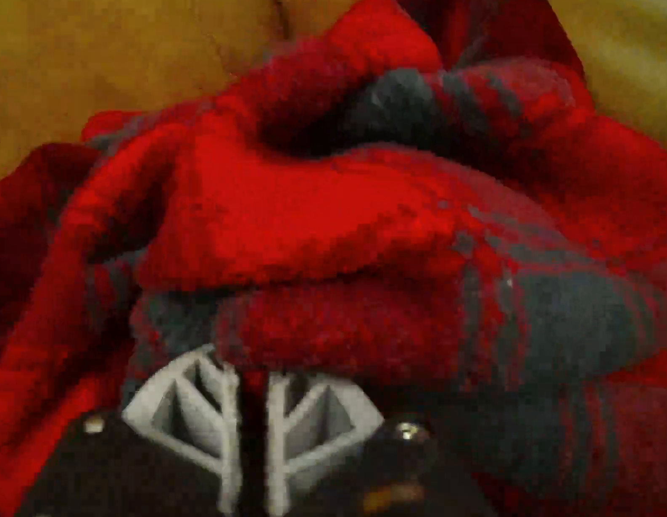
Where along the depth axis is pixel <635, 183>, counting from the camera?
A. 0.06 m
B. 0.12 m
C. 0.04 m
B
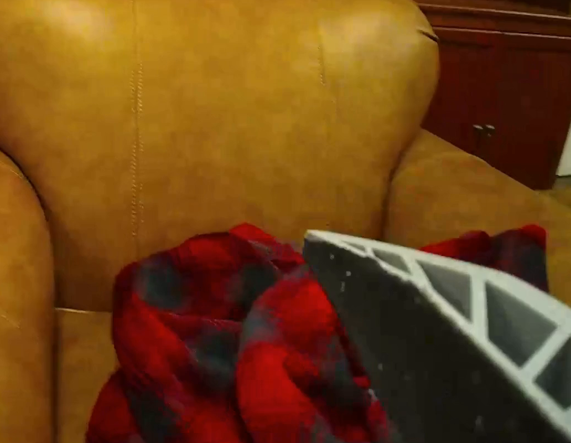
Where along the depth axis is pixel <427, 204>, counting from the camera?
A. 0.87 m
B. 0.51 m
A
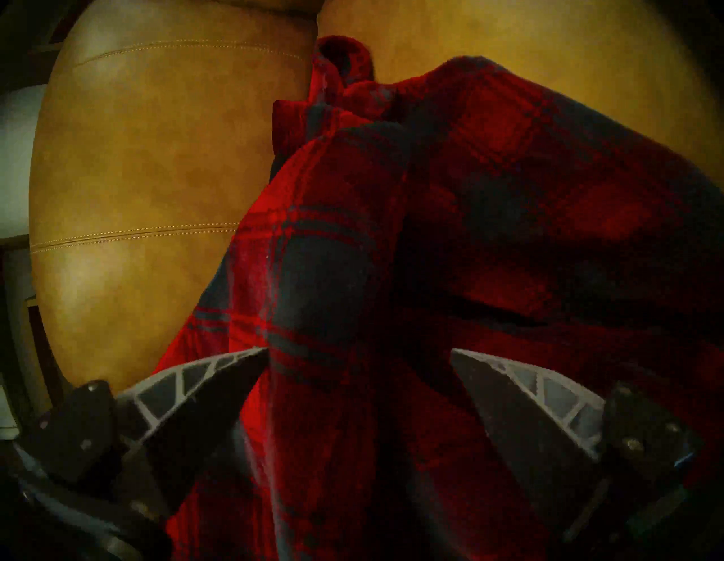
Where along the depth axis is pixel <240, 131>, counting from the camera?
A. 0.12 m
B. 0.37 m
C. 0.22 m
B
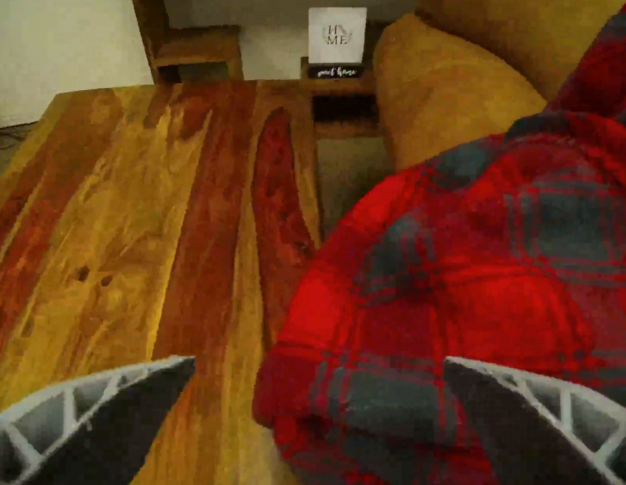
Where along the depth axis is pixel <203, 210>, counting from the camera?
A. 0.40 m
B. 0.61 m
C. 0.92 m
B
